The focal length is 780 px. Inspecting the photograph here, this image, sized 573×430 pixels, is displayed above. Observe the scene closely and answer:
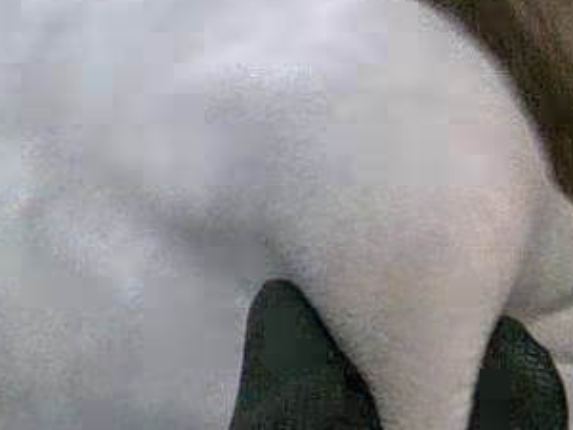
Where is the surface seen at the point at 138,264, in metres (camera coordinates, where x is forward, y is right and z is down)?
(0.119, -0.022, 0.008)

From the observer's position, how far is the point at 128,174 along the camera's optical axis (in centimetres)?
12.2

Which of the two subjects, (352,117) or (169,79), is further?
(169,79)

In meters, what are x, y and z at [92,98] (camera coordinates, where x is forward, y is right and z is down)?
(0.133, -0.032, -0.019)

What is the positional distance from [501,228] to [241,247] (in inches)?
1.49

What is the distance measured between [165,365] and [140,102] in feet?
0.132

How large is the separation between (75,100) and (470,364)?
95 millimetres

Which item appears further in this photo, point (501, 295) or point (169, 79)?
point (169, 79)

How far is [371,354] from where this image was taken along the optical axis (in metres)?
0.069

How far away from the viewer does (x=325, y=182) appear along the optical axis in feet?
0.261

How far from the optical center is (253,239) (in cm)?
9.5

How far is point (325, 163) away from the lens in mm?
81

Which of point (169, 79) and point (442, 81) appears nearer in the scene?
point (442, 81)

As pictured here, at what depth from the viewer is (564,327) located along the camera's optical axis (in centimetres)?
11.3

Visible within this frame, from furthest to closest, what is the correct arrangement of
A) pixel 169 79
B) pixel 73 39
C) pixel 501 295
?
pixel 73 39
pixel 169 79
pixel 501 295

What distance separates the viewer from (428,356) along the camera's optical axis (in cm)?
6.6

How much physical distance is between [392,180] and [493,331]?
1.7cm

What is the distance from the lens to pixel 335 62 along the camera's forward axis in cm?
9.3

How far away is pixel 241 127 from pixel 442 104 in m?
0.027

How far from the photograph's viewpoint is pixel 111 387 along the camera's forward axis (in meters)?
0.122

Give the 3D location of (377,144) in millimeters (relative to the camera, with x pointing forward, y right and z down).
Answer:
(79, 9, -7)

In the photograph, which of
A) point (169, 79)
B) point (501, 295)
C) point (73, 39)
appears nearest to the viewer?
point (501, 295)

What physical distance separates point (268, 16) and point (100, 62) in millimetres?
38
